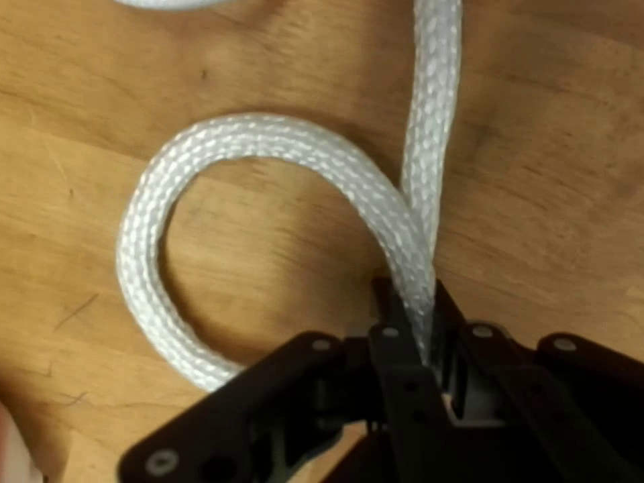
From the viewpoint of this photo, the point at (241, 274) is 18.2 cm away.
From the viewpoint of this photo, the point at (32, 133) is 16.8 cm away.
From the viewpoint of this photo, the point at (453, 215) is 17.2 cm away.
